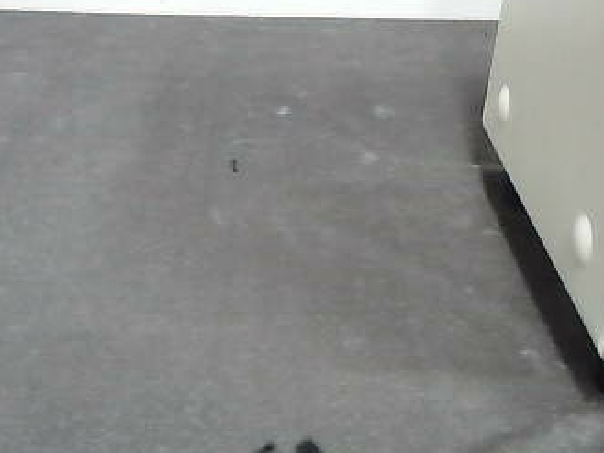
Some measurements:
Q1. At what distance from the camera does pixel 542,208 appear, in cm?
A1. 33.8 cm

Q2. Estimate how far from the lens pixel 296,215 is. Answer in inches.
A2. 16.0 in

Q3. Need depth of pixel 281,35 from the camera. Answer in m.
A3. 0.649 m

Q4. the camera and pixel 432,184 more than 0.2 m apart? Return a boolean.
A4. True

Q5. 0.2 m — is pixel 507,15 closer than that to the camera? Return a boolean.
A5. False

